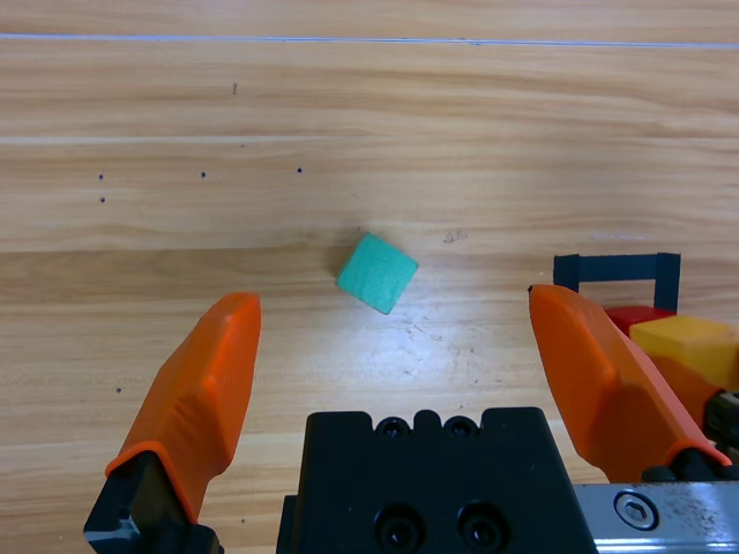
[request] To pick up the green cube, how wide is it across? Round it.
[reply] 4cm
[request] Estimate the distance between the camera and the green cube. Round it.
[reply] 29cm
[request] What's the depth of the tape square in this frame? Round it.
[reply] 35cm
